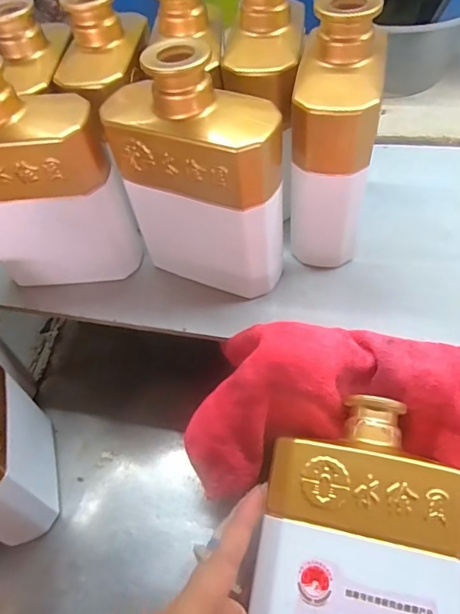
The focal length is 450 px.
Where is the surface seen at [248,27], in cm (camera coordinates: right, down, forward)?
(1.3, -19.4, 30.9)

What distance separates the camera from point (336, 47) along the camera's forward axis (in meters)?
0.27

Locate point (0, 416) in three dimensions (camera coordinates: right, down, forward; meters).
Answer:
(-0.164, 0.078, 0.319)

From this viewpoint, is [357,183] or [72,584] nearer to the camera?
[357,183]

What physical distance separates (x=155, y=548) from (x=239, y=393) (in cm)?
15.5

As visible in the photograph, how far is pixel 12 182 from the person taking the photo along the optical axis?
0.28 meters

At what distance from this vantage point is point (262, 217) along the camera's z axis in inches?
11.10

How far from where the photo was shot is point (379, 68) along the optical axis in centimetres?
27.6

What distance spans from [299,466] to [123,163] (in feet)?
0.70

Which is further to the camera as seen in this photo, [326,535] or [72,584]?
[72,584]

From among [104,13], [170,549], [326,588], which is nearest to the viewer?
[326,588]

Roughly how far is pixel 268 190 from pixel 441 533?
8.35 inches

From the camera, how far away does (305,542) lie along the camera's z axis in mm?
237

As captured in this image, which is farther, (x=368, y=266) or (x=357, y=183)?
(x=368, y=266)

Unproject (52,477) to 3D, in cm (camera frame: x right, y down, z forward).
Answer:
(-14.9, 14.3, 37.4)

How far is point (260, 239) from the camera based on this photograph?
29.5 centimetres

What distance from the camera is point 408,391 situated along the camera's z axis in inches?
10.75

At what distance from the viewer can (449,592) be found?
221mm

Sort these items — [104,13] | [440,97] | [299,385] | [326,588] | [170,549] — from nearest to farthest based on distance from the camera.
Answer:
[326,588], [299,385], [104,13], [170,549], [440,97]

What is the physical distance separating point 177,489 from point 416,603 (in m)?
0.20

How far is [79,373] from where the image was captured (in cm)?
47.7

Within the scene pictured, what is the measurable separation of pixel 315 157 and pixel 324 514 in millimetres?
210

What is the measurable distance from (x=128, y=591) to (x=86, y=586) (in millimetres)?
31
